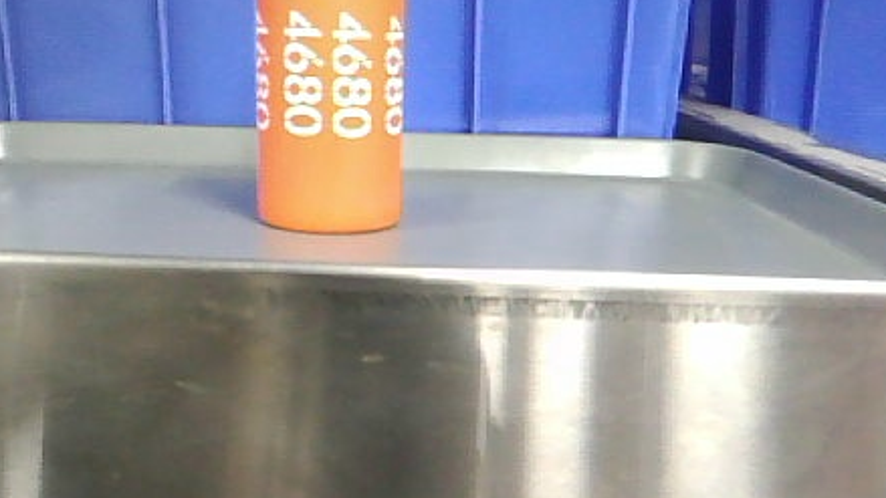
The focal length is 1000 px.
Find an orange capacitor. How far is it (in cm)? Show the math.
Pixel: (331, 11)
Opposite edges: (257, 93), (402, 93)
Span in the image = 402 − 257 = 145 px
True span ≈ 4.5 cm
Depth = focal length × true span ÷ span in the image = 1000 × 4.5 ÷ 145 = 31.0 cm
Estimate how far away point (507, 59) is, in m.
0.46
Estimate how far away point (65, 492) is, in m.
0.22
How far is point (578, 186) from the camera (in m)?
0.42
